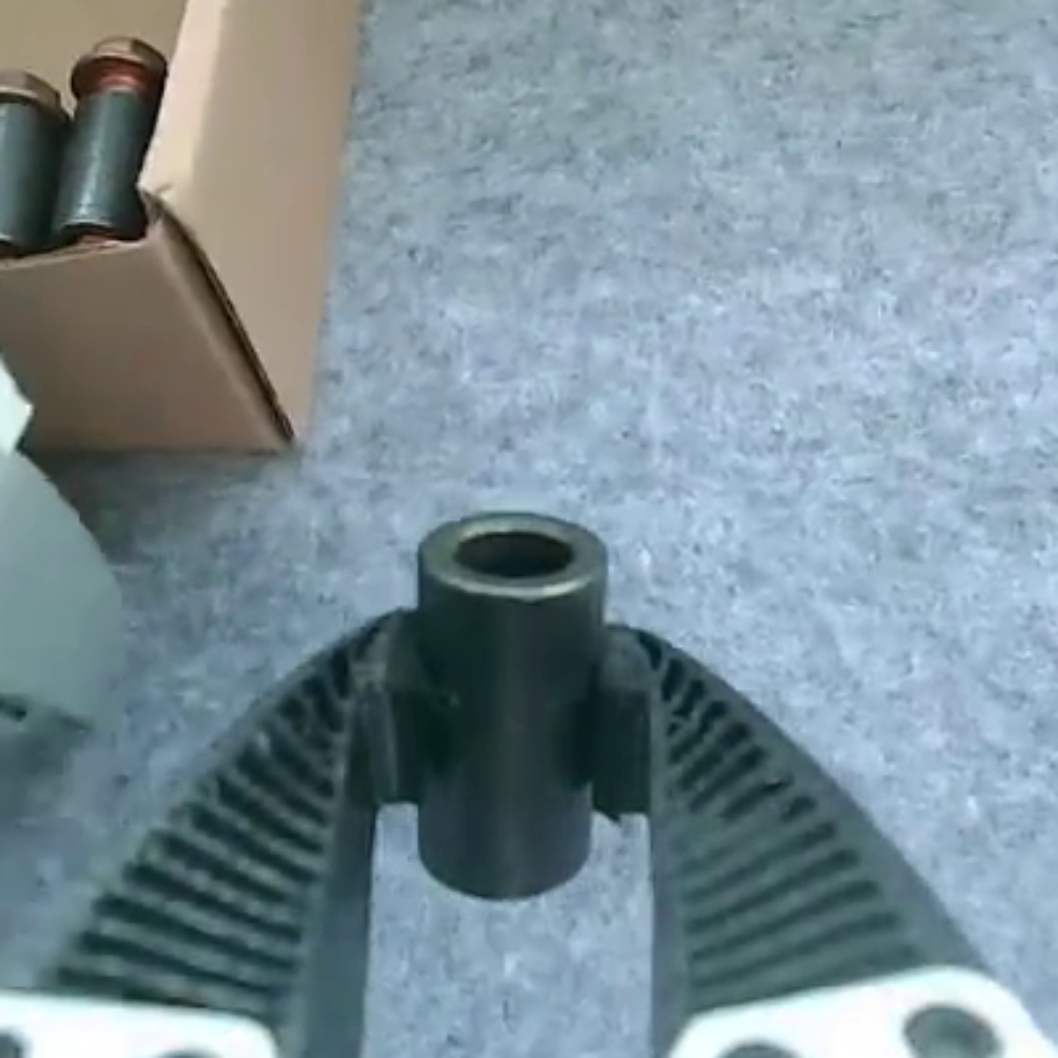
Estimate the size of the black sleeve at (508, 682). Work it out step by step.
True span ≈ 4.0 cm
Edges: (500, 900), (516, 512)
Span in pixels = √((516 - 500)² + (900 - 512)²) = 388 px
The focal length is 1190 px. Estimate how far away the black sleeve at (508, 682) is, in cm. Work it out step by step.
Distance from the camera = focal length · true span / span in pixels = 1190 · 4.0 / 388 = 12.3 cm
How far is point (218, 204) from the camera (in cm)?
16.7
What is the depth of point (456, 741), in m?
0.118
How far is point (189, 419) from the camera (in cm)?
19.7
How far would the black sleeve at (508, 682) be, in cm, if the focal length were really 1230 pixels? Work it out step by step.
Distance from the camera = focal length · true span / span in pixels = 1230 · 4.0 / 388 = 12.7 cm
